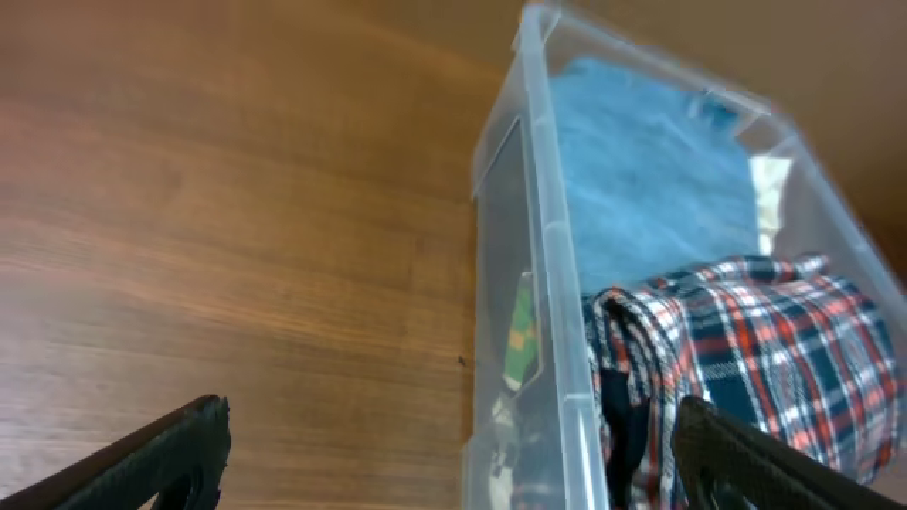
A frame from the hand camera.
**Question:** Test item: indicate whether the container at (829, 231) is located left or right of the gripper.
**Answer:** Confirmed: right.

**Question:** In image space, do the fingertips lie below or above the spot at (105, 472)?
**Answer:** The fingertips appear above the spot at (105, 472) in the image.

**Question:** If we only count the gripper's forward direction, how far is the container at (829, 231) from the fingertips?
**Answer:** 25.7 cm or so.

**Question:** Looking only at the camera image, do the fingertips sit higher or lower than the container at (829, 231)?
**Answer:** The fingertips are lower in the camera image.

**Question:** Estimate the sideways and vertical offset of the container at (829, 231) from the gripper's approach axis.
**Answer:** The gripper should go 29.1 cm to the right and 6.6 cm down.

